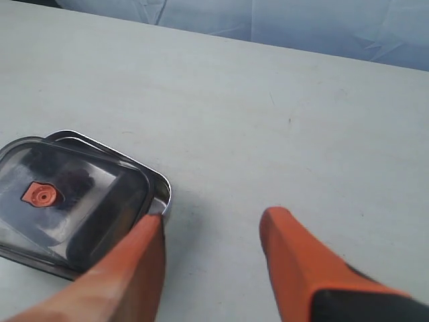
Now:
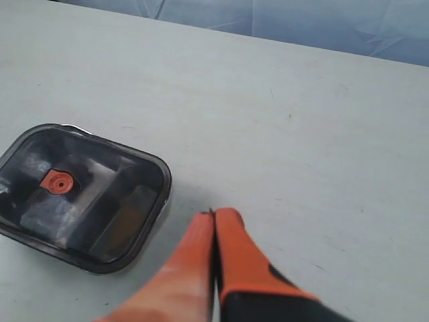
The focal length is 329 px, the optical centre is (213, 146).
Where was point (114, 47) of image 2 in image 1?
[114, 52]
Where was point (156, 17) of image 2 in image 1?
[156, 23]
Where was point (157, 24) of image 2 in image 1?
[156, 30]
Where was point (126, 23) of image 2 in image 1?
[126, 29]
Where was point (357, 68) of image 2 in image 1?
[357, 74]
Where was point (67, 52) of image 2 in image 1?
[67, 58]
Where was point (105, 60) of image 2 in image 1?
[105, 65]
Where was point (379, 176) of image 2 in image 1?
[380, 181]
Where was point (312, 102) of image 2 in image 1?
[312, 107]
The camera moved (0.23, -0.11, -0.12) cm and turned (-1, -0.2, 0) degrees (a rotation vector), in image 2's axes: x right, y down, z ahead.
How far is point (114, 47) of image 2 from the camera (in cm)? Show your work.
Same point in image 1: (114, 52)
Lens distortion: small
Without the rotation = (114, 52) rotated by (1, 0.2, 0) degrees = (115, 46)
Parallax in x = 115 - 114 = 1 px, too small to triangulate
Depth: about 67.5 cm
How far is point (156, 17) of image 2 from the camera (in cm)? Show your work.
Same point in image 1: (156, 23)
Lens distortion: small
Without the rotation = (156, 23) rotated by (1, 0.2, 0) degrees = (157, 16)
Parallax in x = 157 - 156 = 1 px, too small to triangulate
Depth: about 80.5 cm
